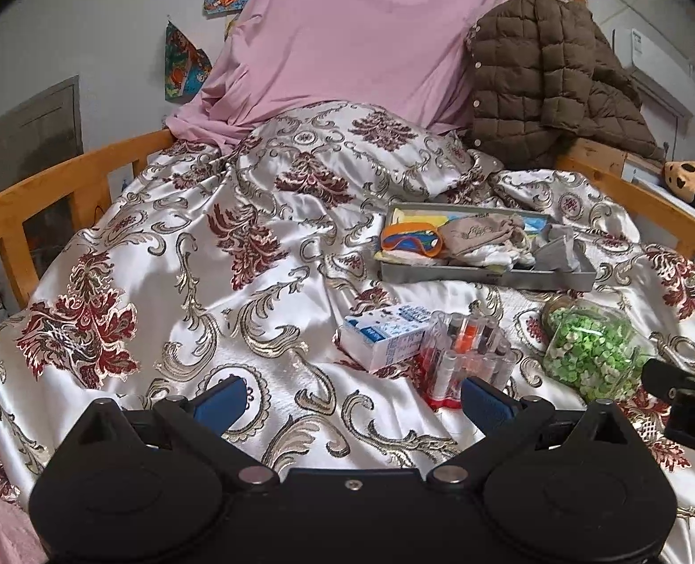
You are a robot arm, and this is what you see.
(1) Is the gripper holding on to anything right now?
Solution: No, its jaws are open and there is nothing between them.
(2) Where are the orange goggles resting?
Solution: In the grey tray
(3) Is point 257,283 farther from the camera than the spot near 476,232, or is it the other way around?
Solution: The spot near 476,232
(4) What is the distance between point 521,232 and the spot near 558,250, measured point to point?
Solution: 66 millimetres
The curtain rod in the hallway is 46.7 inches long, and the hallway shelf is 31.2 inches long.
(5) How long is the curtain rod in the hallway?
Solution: 46.7 inches
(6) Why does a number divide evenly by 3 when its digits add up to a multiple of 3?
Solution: Because 10, 100 and every higher power of ten leave a remainder of 1 when divided by 3, so a number and its digit sum leave the same remainder.
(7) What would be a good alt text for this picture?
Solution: An open black gripper faces a bed with a shiny patterned cover, where a tray and several small items are laid out.
